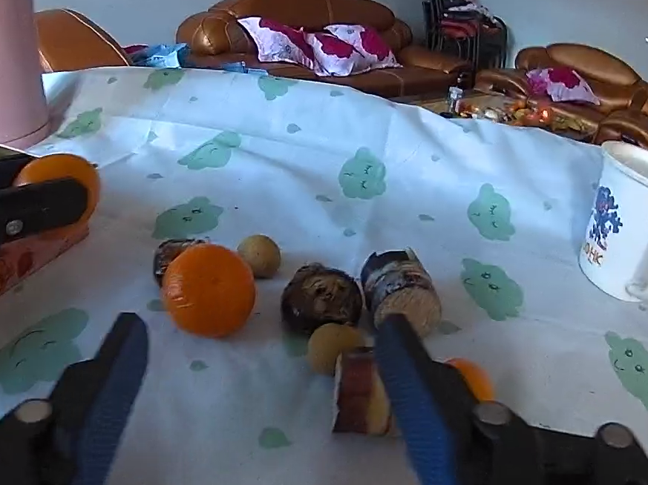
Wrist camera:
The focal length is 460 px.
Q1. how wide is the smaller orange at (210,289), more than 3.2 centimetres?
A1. yes

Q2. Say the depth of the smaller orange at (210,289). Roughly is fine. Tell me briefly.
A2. About 21 centimetres.

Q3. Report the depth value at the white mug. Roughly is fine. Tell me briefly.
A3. Estimated at 22 centimetres.

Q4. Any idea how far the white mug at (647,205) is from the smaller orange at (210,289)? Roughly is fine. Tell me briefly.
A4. Best guess: 28 centimetres.

